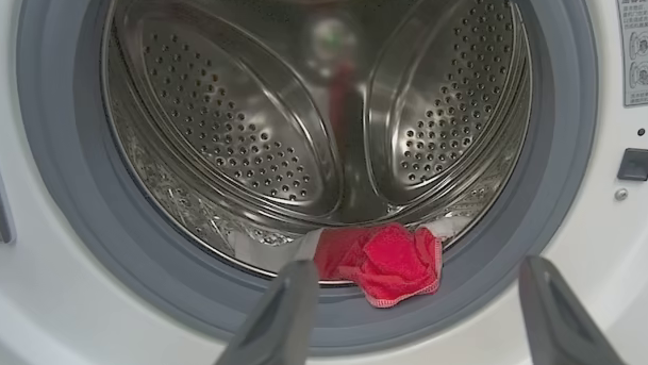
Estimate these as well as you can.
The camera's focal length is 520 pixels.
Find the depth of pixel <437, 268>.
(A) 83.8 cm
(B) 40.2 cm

B

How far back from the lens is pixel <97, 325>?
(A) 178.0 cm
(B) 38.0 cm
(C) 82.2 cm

B

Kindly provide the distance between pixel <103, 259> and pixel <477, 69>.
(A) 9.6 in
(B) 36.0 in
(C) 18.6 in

C

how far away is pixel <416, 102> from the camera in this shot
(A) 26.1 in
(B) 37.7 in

A

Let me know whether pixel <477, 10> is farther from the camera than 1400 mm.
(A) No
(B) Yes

A

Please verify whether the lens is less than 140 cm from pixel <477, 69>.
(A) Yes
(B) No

A

